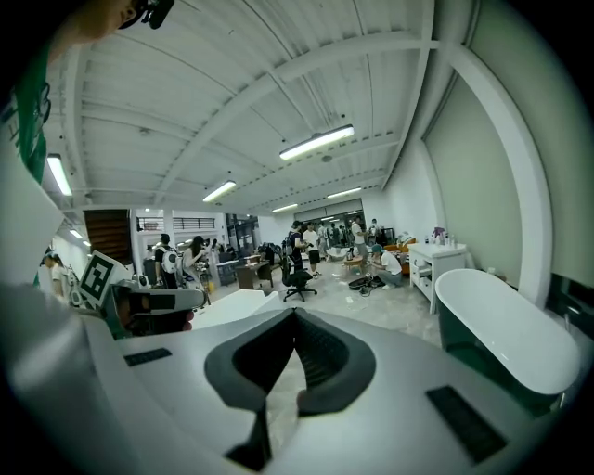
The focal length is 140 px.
estimated depth of the point at (344, 271): 391cm
which farther the point at (290, 151) or the point at (171, 209): The point at (171, 209)
Euclidean distance the point at (287, 117) to the point at (212, 290): 439cm
